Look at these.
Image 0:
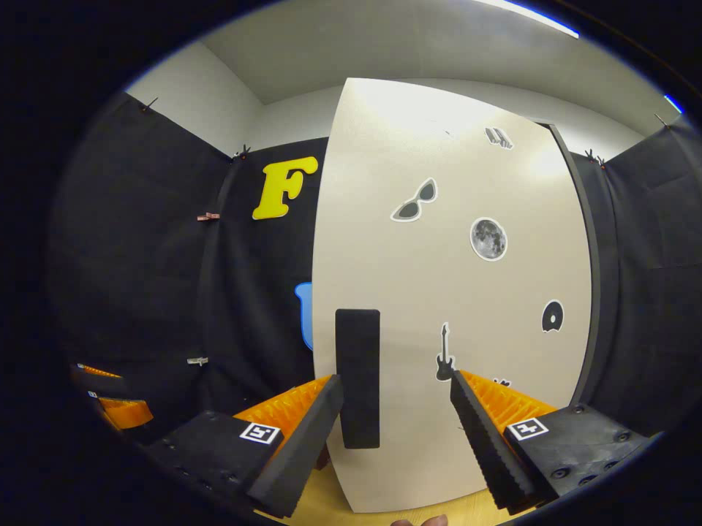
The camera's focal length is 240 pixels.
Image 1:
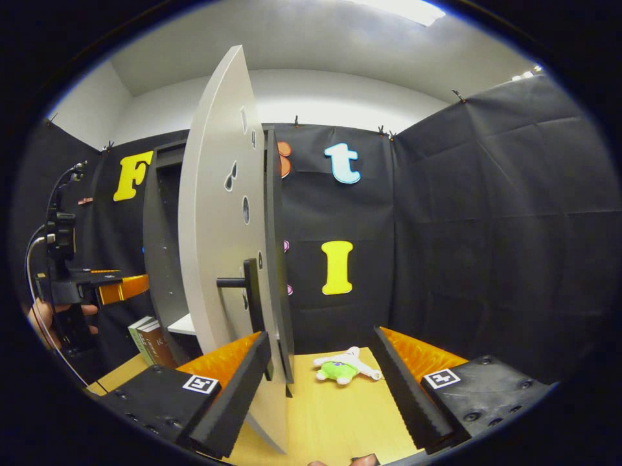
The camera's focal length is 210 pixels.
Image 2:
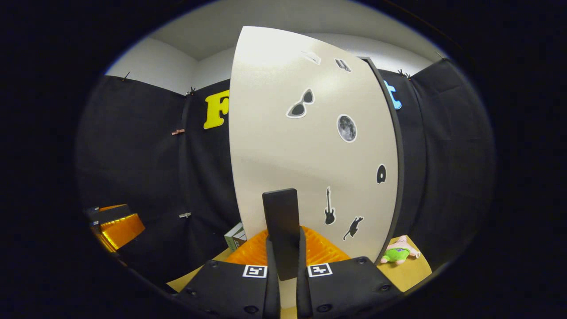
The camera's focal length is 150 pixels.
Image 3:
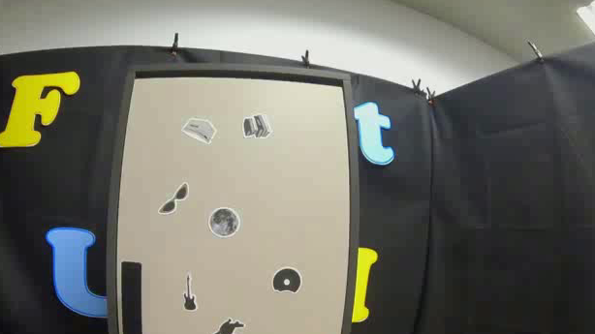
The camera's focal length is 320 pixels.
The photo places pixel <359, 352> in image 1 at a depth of 0.756 meters.
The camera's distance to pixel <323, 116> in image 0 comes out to 1.004 meters.
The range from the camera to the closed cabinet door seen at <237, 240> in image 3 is 0.431 meters.
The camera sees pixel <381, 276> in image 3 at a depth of 1.023 meters.
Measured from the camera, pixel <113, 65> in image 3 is 0.895 meters away.
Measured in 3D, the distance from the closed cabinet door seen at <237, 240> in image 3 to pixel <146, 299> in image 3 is 0.171 meters.
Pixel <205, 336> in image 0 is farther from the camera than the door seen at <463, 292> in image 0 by 0.448 meters.
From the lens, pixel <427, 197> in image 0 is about 0.219 meters away.
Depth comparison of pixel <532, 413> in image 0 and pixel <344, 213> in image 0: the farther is pixel <344, 213> in image 0.
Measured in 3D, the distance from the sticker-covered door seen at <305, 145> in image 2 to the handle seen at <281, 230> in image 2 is 0.092 meters.
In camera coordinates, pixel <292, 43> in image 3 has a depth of 1.515 meters.
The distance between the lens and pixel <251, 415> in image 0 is 0.083 meters.
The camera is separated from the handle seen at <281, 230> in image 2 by 0.112 meters.
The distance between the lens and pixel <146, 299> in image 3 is 0.372 meters.
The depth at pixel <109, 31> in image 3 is 1.014 meters.
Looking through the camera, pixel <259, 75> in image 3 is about 0.513 meters away.
